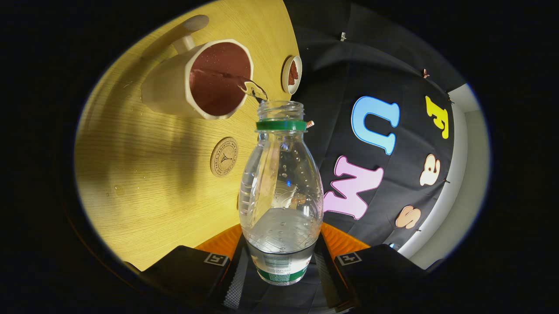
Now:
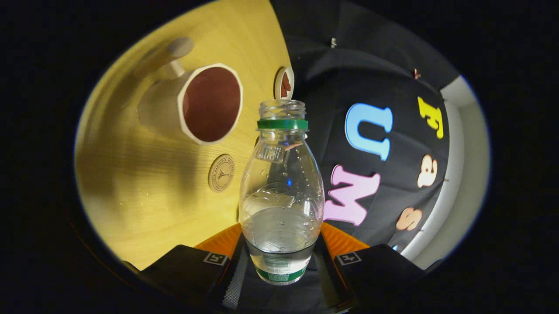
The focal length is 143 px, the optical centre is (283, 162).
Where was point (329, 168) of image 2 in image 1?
[332, 159]
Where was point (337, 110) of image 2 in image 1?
[344, 102]
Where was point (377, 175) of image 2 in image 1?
[380, 169]
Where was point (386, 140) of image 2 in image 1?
[391, 135]
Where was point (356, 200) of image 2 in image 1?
[358, 193]
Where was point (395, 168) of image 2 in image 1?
[399, 164]
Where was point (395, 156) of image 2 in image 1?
[400, 152]
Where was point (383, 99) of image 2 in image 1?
[391, 94]
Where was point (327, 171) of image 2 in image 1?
[331, 162]
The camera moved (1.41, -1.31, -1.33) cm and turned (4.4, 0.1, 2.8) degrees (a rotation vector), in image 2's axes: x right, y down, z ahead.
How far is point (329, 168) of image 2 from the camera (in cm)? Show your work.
In image 1: (332, 159)
Lens distortion: small
Without the rotation = (332, 159) rotated by (-4.4, -0.1, -2.8) degrees = (332, 168)
Shift in x = 332 - 329 = 3 px, too small to triangulate
Depth: about 67.2 cm
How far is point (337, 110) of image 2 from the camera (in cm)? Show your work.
In image 1: (344, 102)
Lens distortion: too large to triangulate
Depth: about 67.1 cm
